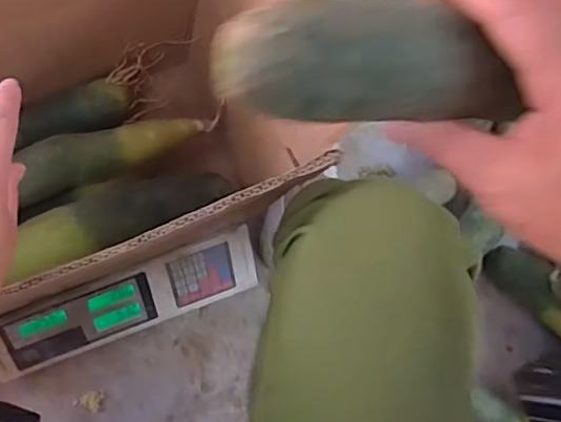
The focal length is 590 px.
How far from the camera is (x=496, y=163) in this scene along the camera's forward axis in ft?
0.886

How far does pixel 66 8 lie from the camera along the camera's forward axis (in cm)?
47.9

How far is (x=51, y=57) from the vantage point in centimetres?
52.0

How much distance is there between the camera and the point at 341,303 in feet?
1.224

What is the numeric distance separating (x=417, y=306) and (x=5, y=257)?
233 millimetres

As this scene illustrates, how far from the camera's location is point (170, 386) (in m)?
0.734

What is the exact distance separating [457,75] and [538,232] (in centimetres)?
7.2

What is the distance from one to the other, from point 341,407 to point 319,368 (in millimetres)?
25

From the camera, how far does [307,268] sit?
38.8cm

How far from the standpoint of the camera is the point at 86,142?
54.9 centimetres

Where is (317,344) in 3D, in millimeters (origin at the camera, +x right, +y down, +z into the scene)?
(18, 83, 382)

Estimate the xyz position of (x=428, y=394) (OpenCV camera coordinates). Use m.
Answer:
(0.079, 0.107, 0.375)

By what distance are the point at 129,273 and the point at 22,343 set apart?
15.5 cm

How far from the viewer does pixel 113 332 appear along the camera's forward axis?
69.8cm

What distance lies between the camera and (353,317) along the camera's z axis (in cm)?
37.0

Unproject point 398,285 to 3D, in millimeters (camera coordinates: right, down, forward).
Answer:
(61, 42, 361)
